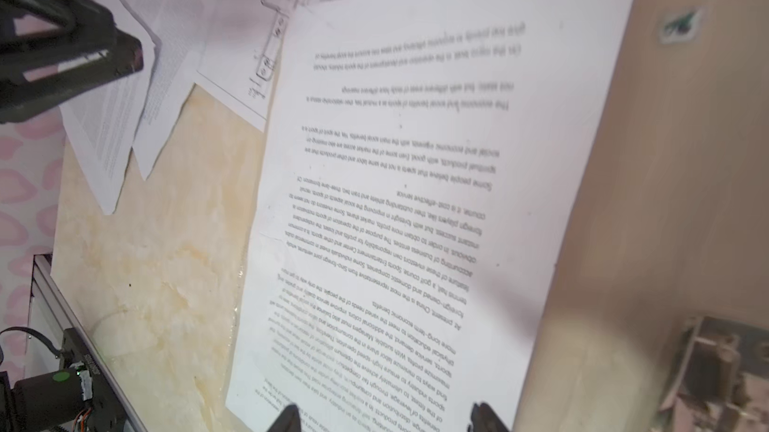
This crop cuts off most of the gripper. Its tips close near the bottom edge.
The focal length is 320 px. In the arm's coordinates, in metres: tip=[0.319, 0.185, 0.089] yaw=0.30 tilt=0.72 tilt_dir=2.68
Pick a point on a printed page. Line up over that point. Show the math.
Printed page: at (447, 74)
Where the gripper would land: (462, 349)
Gap right in the image ≈ -0.007 m
Gap up in the image ≈ 0.132 m
Image right, in the arm's axes = (cos(yaw), sin(yaw)) = (cos(0.30), sin(0.30)) = (0.955, 0.296)
Image up, in the arm's axes = (-sin(yaw), cos(yaw)) = (-0.296, 0.955)
Move = gap right × image right + gap up × image up = -0.007 × (0.955, 0.296) + 0.132 × (-0.296, 0.955) = (-0.046, 0.124) m
New position = tip + move = (0.319, 0.185) + (-0.046, 0.124) = (0.273, 0.309) m
Distance to move = √((-0.046)² + 0.124²) = 0.132 m
Already lined up (within 0.02 m)? 0.132 ≥ 0.02, so no
